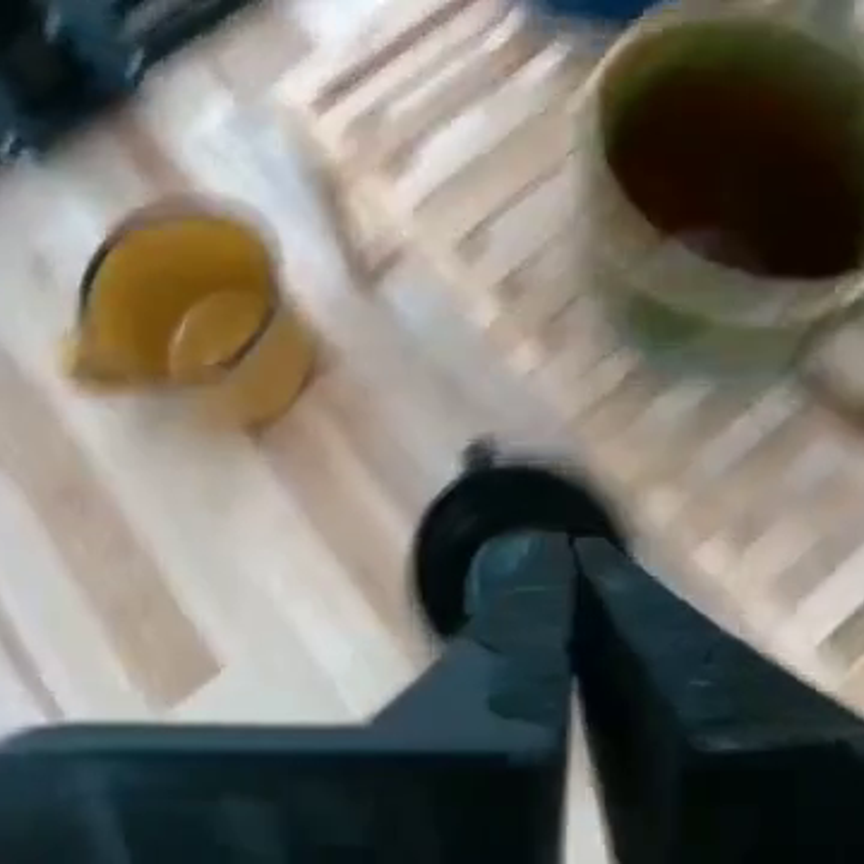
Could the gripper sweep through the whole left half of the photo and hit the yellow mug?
yes
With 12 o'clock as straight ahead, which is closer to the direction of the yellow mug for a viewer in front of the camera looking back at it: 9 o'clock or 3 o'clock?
3 o'clock
